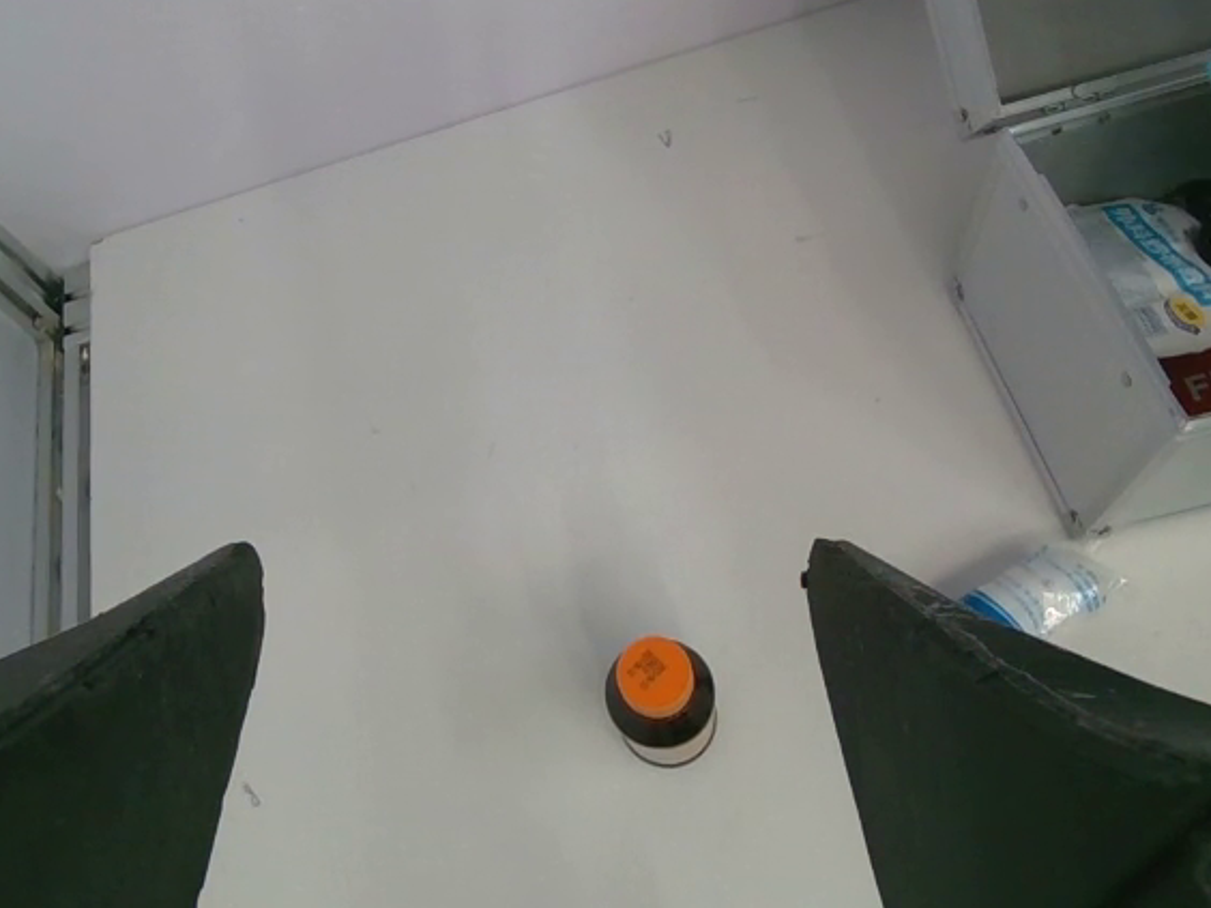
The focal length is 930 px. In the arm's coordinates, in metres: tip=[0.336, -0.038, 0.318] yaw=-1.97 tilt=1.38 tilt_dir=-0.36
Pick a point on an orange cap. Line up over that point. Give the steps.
Orange cap: at (658, 700)
Where the gripper would land: (668, 814)
Error right in the picture ≈ 0.004 m
Error up in the picture ≈ 0.028 m
Picture right, in the arm's axes = (cos(yaw), sin(yaw)) = (cos(-1.97), sin(-1.97)) = (-0.389, -0.921)
Picture up, in the arm's axes = (-sin(yaw), cos(yaw)) = (0.921, -0.389)
Move = error right × picture right + error up × picture up = 0.004 × (-0.389, -0.921) + 0.028 × (0.921, -0.389) = (0.024, -0.015) m
Goal = tip + move = (0.336, -0.038) + (0.024, -0.015) = (0.360, -0.053) m
Distance to move = √(0.024² + (-0.015)²) = 0.028 m
Already lined up (within 0.02 m)? 0.028 ≥ 0.02, so no
